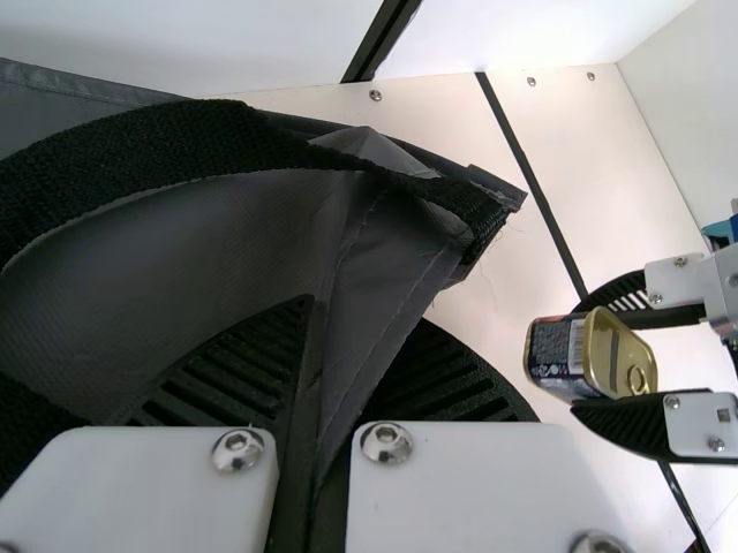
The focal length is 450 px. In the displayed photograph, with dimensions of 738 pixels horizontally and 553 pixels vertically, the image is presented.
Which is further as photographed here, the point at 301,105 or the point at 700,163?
the point at 700,163

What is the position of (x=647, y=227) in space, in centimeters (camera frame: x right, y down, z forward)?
(39.2, -5.9, 62.8)

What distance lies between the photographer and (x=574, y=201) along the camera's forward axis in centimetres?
57.7

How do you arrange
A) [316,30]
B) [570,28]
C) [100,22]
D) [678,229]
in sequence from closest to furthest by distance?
1. [100,22]
2. [316,30]
3. [570,28]
4. [678,229]

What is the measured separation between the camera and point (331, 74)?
45.6 centimetres

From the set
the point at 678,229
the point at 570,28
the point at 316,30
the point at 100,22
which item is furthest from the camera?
the point at 678,229

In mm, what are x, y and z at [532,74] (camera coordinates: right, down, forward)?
(226, -271, 619)

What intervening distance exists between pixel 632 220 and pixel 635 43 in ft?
0.950

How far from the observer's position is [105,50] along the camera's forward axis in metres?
0.320

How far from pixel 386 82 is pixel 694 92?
478 mm

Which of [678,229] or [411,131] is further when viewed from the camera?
[678,229]

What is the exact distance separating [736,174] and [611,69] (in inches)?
9.54

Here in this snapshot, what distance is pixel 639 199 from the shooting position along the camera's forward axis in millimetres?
638

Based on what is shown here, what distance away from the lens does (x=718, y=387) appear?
59.2cm

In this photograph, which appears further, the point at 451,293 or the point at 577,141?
the point at 577,141

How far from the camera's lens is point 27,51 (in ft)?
0.973

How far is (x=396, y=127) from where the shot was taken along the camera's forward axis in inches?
19.26

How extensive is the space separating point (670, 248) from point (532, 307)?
299 millimetres

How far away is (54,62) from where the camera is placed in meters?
0.313

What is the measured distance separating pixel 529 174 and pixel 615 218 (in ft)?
0.489

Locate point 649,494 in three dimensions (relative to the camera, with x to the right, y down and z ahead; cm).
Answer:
(30.7, 24.6, 48.7)

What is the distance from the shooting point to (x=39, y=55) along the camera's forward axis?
303mm

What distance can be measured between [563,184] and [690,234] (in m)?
0.255
